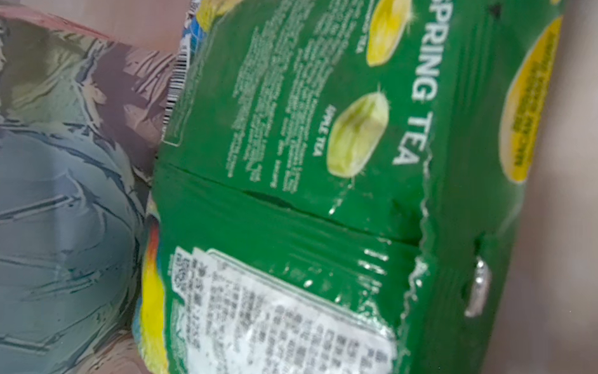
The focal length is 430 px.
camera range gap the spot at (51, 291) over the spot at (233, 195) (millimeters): 41
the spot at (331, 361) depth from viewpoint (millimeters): 83
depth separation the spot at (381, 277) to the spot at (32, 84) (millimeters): 83
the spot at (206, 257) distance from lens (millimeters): 121
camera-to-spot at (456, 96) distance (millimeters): 68
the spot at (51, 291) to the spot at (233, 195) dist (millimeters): 79
